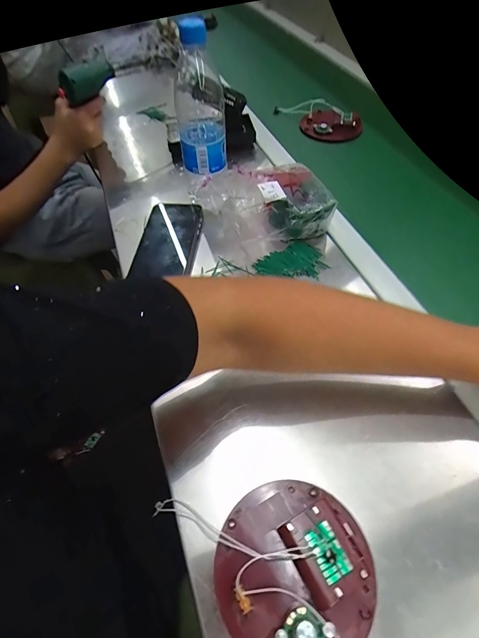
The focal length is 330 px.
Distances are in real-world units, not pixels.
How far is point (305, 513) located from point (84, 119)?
662mm

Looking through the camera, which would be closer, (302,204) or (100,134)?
(302,204)

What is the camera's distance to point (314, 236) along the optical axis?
1.576ft

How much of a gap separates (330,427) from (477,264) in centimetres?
56.7

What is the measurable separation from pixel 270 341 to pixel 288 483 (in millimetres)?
127

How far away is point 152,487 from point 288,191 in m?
0.378

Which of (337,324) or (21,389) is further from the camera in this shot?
(337,324)

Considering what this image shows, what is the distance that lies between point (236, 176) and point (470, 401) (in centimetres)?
40.2

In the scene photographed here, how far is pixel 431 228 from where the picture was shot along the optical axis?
76.1 centimetres

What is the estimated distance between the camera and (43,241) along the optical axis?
0.799m

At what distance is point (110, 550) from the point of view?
278 millimetres

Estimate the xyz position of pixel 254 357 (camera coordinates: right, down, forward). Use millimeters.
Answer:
(14, 34, 293)

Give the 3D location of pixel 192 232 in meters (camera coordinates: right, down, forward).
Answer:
(-0.068, -0.125, 0.480)

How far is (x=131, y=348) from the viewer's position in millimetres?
214

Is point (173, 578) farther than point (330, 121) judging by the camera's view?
No

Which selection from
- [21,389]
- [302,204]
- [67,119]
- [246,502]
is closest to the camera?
[21,389]

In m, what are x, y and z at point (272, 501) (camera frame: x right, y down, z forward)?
(0.029, 0.159, 0.288)

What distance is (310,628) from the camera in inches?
9.15

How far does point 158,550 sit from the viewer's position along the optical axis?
0.296m

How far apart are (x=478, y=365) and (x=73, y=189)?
0.871m

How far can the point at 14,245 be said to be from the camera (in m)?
0.782

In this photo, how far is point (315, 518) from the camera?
263 mm

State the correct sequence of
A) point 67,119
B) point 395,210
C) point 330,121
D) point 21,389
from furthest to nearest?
point 395,210 → point 330,121 → point 67,119 → point 21,389
